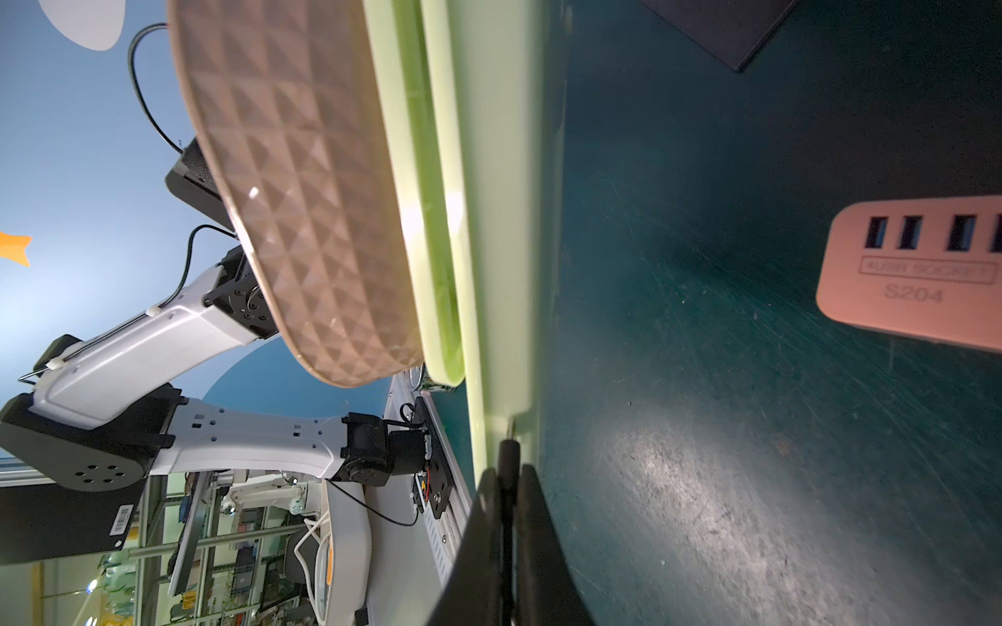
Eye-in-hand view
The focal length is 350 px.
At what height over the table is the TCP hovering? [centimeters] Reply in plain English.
The tool tip's height over the table is 17.5cm.

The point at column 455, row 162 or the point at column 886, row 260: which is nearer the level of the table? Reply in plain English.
The one that's lower is the point at column 886, row 260.

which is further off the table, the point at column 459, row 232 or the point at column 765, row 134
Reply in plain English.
Of the point at column 459, row 232 and the point at column 765, row 134, the point at column 459, row 232 is higher.

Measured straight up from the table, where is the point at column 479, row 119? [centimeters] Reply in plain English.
The point at column 479, row 119 is 20.5cm above the table.

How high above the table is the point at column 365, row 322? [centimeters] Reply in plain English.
Measured up from the table, the point at column 365, row 322 is at 21.3cm.

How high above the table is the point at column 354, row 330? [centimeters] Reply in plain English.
The point at column 354, row 330 is 21.5cm above the table.

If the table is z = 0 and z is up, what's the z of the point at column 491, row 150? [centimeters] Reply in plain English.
The point at column 491, row 150 is 20.1cm above the table.

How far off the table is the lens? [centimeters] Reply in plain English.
The lens's height over the table is 23.1cm.

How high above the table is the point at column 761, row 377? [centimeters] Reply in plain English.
Relative to the table, the height of the point at column 761, row 377 is 0.0cm.

